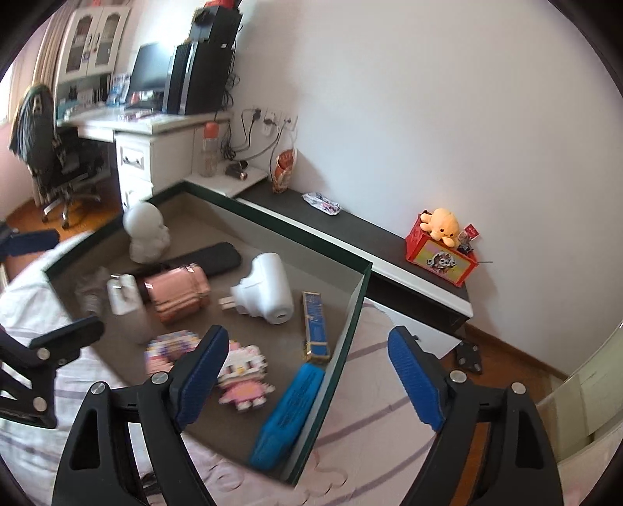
Guess how far the spot at 171,444 is from the lens.
1) 74 mm 2) 14 mm 3) 42 mm 4) 24 mm
3

Guess how far the spot at 331,355 is from the lens.
1) 417 mm 2) 218 mm
2

Guess how far the spot at 293,359 is from the lens.
1) 101 mm 2) 211 mm
2

Guess how far the spot at 448,148 is from the lens.
1) 1543 mm 2) 854 mm
2

Guess how far the spot at 366,75 is from the lens.
1) 1580 mm 2) 787 mm
2

Guess how far the spot at 219,108 is from the lens.
1) 620 mm 2) 974 mm 3) 395 mm
2

